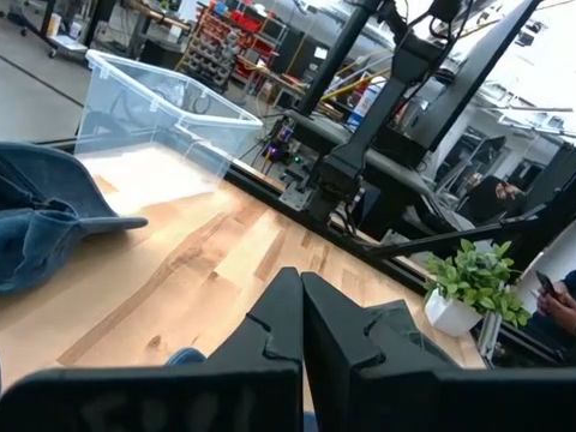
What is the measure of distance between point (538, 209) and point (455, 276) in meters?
0.239

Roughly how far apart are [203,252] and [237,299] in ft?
0.260

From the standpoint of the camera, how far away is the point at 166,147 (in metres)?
0.488

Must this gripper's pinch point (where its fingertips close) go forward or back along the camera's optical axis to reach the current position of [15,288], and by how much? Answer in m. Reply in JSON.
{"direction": "forward", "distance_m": 0.171}

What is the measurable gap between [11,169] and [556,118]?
4.303 metres

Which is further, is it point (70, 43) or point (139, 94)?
point (70, 43)

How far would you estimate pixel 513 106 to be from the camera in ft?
12.233

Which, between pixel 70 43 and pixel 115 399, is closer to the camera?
pixel 115 399

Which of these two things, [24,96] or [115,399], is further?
[24,96]

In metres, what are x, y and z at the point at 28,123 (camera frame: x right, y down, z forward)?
(-1.512, -0.541, 2.171)

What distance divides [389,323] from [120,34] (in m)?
3.857

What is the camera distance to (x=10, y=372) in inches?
9.55

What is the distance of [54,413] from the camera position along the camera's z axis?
1.39 inches

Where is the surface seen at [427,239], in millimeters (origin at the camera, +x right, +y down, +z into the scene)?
(251, 42, 713)

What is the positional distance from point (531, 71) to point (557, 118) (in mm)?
486

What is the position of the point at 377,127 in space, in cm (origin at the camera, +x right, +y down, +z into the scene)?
(15.7, -15.6, 69.7)

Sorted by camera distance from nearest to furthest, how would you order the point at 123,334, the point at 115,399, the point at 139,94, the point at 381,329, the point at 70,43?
the point at 115,399
the point at 381,329
the point at 123,334
the point at 139,94
the point at 70,43

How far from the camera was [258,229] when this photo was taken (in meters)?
0.571

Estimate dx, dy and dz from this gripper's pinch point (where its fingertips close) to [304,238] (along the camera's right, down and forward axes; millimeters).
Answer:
(21, 16, 531)

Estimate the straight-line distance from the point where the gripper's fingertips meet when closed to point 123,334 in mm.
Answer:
256

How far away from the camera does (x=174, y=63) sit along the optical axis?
3.369 m

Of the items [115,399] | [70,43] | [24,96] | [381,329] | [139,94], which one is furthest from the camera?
[70,43]

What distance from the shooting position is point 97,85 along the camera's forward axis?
0.503m

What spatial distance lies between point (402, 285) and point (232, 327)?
16.09 inches

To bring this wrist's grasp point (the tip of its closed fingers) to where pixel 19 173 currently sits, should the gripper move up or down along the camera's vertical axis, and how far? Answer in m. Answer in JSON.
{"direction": "up", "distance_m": 0.063}

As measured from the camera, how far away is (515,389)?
3.7 cm

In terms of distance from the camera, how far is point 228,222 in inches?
21.50
